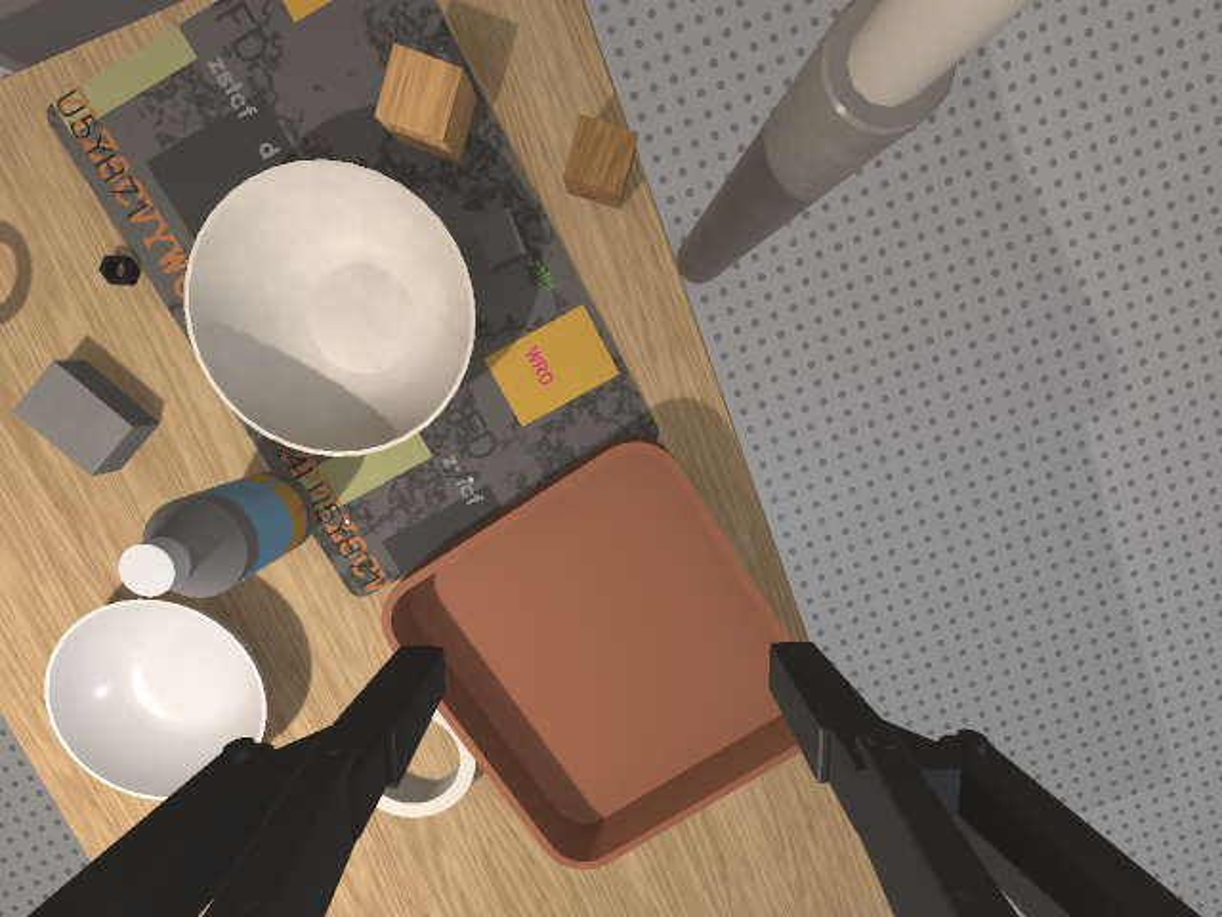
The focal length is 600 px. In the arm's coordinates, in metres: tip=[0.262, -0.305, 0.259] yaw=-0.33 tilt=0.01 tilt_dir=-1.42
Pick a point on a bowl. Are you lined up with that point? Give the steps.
Bowl: at (329, 308)
Spot straight below the gripper: (603, 458)
Gap right in the picture ≈ -0.194 m
Gap up in the picture ≈ 0.111 m
Picture right, in the arm's axes = (cos(yaw), sin(yaw)) = (cos(-0.33), sin(-0.33)) = (0.946, -0.324)
Picture up, in the arm's axes = (-sin(yaw), cos(yaw)) = (0.324, 0.946)
Move = gap right × picture right + gap up × picture up = -0.194 × (0.946, -0.324) + 0.111 × (0.324, 0.946) = (-0.148, 0.168) m
Target = tip + move = (0.262, -0.305) + (-0.148, 0.168) = (0.114, -0.137) m
Distance to move = √((-0.148)² + 0.168²) = 0.224 m
Lined up (within 0.02 m)? 0.224 ≥ 0.02, so no
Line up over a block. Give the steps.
Block: at (600, 161)
Spot straight below the gripper: (603, 458)
Gap right in the picture ≈ 0.000 m
Gap up in the picture ≈ 0.198 m
Picture right, in the arm's axes = (cos(yaw), sin(yaw)) = (cos(-0.33), sin(-0.33)) = (0.946, -0.324)
Picture up, in the arm's axes = (-sin(yaw), cos(yaw)) = (0.324, 0.946)
Move = gap right × picture right + gap up × picture up = 0.000 × (0.946, -0.324) + 0.198 × (0.324, 0.946) = (0.064, 0.187) m
Target = tip + move = (0.262, -0.305) + (0.064, 0.187) = (0.326, -0.118) m
Distance to move = √(0.064² + 0.187²) = 0.198 m
Lined up already (within 0.02 m)? 0.198 ≥ 0.02, so no
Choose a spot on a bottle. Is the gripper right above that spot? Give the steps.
Bottle: at (218, 535)
Spot straight below the gripper: (603, 458)
Gap right in the picture ≈ -0.228 m
Gap up in the picture ≈ -0.027 m
Picture right, in the arm's axes = (cos(yaw), sin(yaw)) = (cos(-0.33), sin(-0.33)) = (0.946, -0.324)
Picture up, in the arm's axes = (-sin(yaw), cos(yaw)) = (0.324, 0.946)
Move = gap right × picture right + gap up × picture up = -0.228 × (0.946, -0.324) + (-0.027) × (0.324, 0.946) = (-0.224, 0.048) m
Target = tip + move = (0.262, -0.305) + (-0.224, 0.048) = (0.038, -0.257) m
Distance to move = √((-0.224)² + 0.048²) = 0.229 m
Lined up (within 0.02 m)? 0.229 ≥ 0.02, so no
